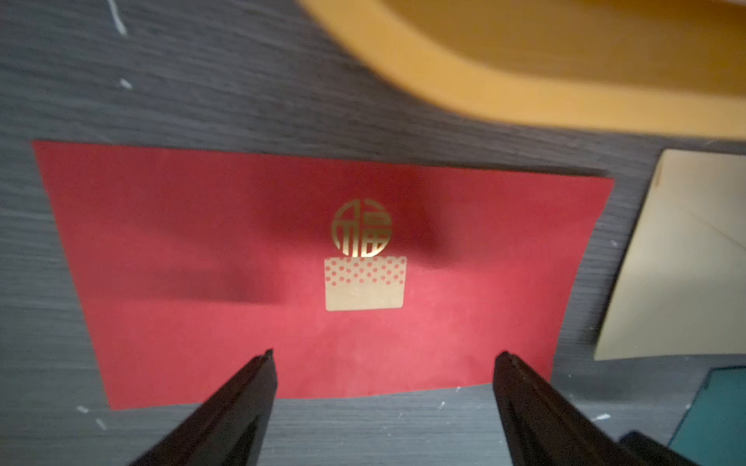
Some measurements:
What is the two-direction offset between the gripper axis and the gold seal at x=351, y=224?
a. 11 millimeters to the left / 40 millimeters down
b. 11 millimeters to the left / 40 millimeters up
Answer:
b
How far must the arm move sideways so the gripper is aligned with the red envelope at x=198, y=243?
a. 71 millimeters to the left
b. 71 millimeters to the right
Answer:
a
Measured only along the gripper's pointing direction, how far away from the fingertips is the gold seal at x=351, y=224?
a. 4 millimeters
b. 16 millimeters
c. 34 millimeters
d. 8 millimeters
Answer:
c
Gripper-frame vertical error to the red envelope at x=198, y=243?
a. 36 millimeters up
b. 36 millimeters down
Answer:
a
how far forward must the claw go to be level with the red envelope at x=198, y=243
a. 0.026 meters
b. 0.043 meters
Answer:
a
